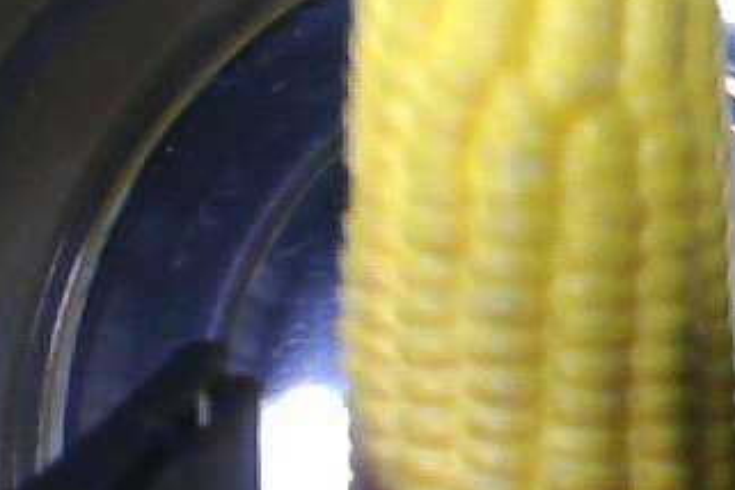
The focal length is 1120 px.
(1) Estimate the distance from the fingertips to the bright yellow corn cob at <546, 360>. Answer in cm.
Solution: roughly 1.6cm
